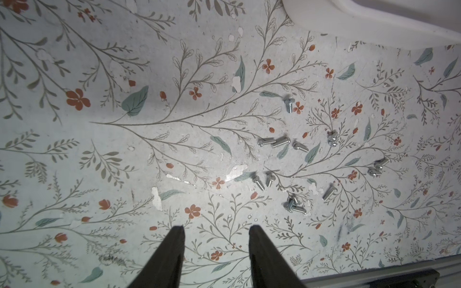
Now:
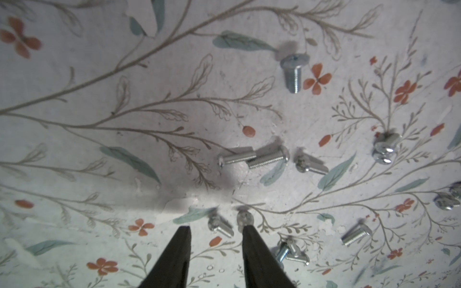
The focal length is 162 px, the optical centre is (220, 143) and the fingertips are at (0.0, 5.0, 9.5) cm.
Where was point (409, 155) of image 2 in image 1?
[346, 144]
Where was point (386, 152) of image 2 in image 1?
[334, 140]
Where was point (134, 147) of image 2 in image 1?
[224, 137]
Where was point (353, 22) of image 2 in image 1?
[309, 87]
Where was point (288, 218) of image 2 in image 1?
[292, 180]
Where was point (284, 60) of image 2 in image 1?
[285, 100]
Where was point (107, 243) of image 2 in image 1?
[199, 193]
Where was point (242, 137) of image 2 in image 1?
[269, 132]
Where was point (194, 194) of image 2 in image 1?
[246, 162]
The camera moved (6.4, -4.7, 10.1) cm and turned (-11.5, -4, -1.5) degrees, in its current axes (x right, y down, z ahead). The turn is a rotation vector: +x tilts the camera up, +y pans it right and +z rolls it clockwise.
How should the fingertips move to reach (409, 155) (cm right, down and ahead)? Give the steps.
Match in image 1: (346, 144)
Lens distortion: small
Without the rotation = (346, 144) rotated by (11.5, 4, 1.5) degrees = (368, 114)
Disparity in x = 368 - 409 = -41 px
Pixels from centre = 368 - 220 = 148 px
Depth = (focal length * move right - pixels from centre * move ahead) / disparity = (162 * 6.4 - 148 * 10.1) / (-41) = (1036.8 - 1494.8) / (-41) = -458 / (-41) = 11.2 cm
Right of the camera = (x - centre x) * depth / focal length = (409 - 220) * 11.2 / 162 = 13.1 cm
Down from the camera = (y - centre y) * depth / focal length = (155 - 143) * 11.2 / 162 = 0.8 cm
From the fingertips = (right, down, depth) - fingertips = (13.1, 0.8, 11.2) - (0.0, 5.0, 9.5) = (13.1, -4.2, 1.7) cm
Between the fingers? no
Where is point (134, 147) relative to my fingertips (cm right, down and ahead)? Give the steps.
Match in image 1: (224, 137)
Lens distortion: small
Without the rotation = (224, 137) rotated by (11.5, 4, 1.5) degrees = (236, 104)
Disparity in x = 236 - 134 = 102 px
Pixels from centre = 236 - 220 = 16 px
Depth = (focal length * move right - pixels from centre * move ahead) / disparity = (162 * 6.4 - 16 * 10.1) / 102 = (1036.8 - 161.6) / 102 = 875.2 / 102 = 8.6 cm
Right of the camera = (x - centre x) * depth / focal length = (134 - 220) * 8.6 / 162 = -4.6 cm
Down from the camera = (y - centre y) * depth / focal length = (147 - 143) * 8.6 / 162 = 0.2 cm
From the fingertips = (right, down, depth) - fingertips = (-4.6, 0.2, 8.6) - (0.0, 5.0, 9.5) = (-4.6, -4.8, -0.9) cm
Between the fingers? no
